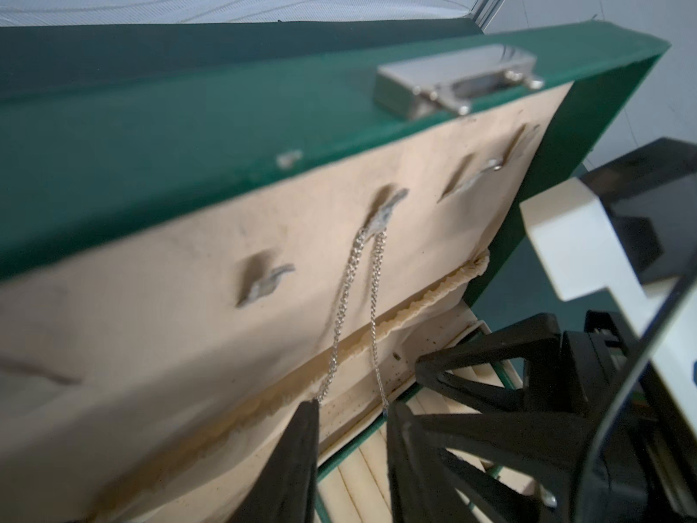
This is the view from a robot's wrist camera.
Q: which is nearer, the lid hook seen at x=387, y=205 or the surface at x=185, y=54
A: lid hook seen at x=387, y=205
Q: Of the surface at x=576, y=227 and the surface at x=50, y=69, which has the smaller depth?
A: surface at x=576, y=227
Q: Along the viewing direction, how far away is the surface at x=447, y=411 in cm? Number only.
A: 18.6
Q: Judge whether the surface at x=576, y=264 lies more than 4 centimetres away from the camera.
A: Yes
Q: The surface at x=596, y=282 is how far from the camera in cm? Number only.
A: 8.4
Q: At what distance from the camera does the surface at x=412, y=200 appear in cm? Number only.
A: 9.5
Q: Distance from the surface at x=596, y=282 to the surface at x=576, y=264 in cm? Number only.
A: 0.7
